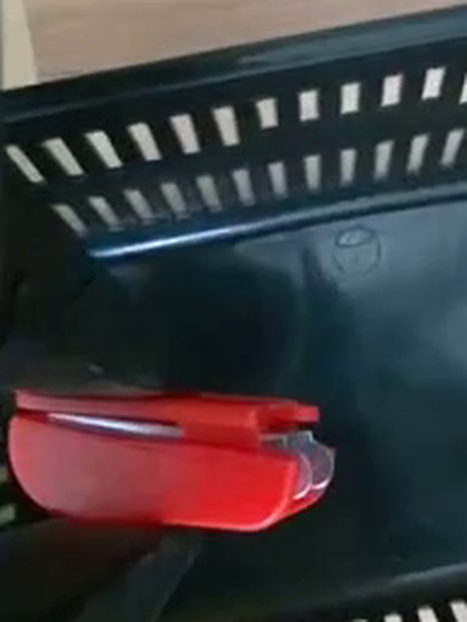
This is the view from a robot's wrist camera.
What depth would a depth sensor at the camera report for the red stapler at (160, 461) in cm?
9.0

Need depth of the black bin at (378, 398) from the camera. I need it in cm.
16.4

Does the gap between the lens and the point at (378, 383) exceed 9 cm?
Yes

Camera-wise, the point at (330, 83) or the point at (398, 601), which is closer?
point at (330, 83)

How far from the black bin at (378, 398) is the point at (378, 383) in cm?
0.3

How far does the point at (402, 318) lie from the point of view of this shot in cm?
16.5

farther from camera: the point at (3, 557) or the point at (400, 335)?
point at (400, 335)

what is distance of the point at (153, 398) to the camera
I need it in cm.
9.4

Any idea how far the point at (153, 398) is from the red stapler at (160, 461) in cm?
0.8

